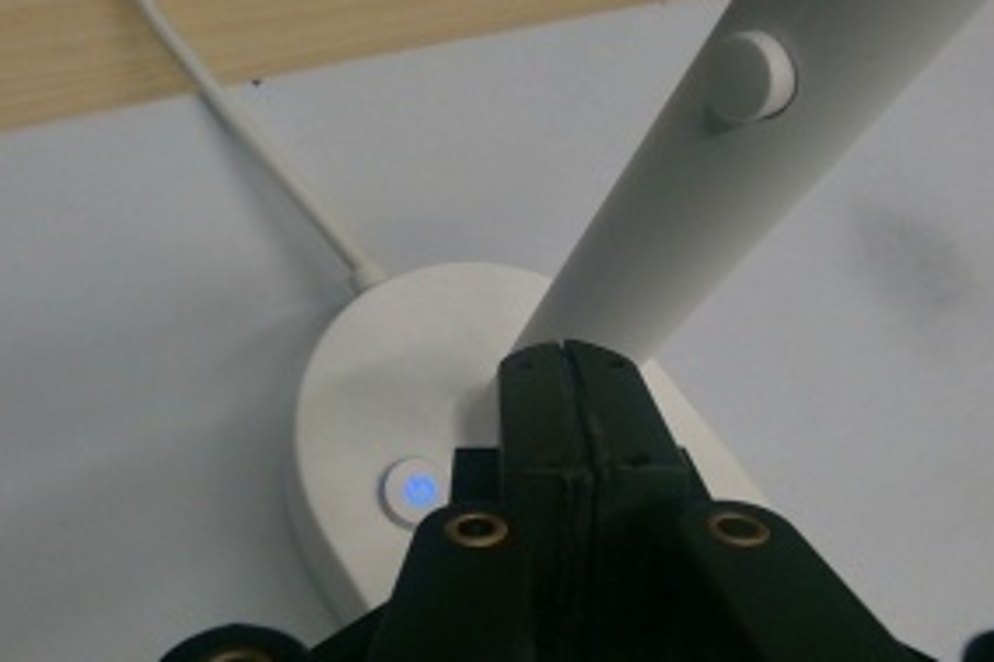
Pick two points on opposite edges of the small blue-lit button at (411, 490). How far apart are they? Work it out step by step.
Physical size ≈ 1.4 cm
Edges: (388, 514), (435, 467)
Size in pixels = √((435 − 388)² + (514 − 467)²) = 66 px
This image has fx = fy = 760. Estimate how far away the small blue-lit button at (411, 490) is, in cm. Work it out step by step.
Depth = focal length × physical size / size in pixels = 760 × 1.4 / 66 = 16.1 cm
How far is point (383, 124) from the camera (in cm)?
26.0
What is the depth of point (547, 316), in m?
0.124
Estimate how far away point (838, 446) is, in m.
0.249
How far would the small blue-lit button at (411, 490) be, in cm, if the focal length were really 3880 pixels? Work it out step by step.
Depth = focal length × physical size / size in pixels = 3880 × 1.4 / 66 = 82.3 cm
